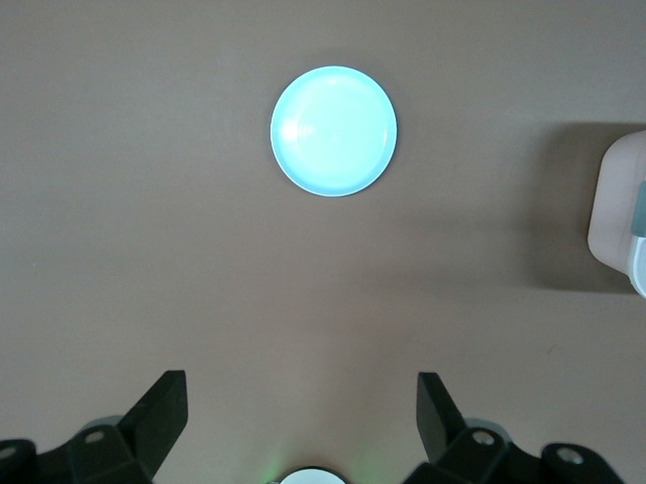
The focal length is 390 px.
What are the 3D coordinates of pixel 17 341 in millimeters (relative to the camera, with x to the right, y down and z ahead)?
(-549, 169, 690)

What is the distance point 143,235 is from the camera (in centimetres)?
63.9

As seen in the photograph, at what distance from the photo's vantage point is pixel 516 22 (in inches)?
21.57

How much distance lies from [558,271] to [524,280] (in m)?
0.055

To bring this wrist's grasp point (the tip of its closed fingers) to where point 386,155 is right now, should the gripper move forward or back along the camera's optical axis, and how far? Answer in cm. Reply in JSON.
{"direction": "forward", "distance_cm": 41.8}

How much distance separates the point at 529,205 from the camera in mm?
600

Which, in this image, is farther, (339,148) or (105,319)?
(105,319)

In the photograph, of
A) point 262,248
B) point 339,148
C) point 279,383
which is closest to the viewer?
point 339,148

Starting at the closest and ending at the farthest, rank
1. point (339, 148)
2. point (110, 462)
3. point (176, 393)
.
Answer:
point (110, 462) → point (176, 393) → point (339, 148)

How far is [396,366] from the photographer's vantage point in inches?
26.25

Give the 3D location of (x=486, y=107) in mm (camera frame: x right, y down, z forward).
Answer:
(236, -205, 573)

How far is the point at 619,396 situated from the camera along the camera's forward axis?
0.659 meters

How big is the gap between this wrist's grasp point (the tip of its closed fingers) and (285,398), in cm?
56.8

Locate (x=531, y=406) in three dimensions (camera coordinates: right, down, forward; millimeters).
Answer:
(355, 278, 671)

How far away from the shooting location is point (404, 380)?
67.1 cm

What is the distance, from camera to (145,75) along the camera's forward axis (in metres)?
0.586

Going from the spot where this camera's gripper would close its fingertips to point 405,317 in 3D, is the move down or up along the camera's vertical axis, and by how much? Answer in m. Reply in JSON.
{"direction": "down", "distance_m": 0.055}

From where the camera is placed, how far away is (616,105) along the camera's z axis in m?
0.564

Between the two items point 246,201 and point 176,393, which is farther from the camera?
point 246,201

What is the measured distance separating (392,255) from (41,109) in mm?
595

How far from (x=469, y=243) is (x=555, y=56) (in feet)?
0.958

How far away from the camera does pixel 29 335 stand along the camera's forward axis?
2.254ft

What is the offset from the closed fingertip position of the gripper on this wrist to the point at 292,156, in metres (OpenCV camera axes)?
(-0.041, -0.198, 0.428)

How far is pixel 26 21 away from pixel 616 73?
0.864 meters

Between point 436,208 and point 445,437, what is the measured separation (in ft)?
1.719

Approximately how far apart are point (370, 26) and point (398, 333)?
18.68 inches

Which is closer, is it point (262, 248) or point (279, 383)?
point (262, 248)
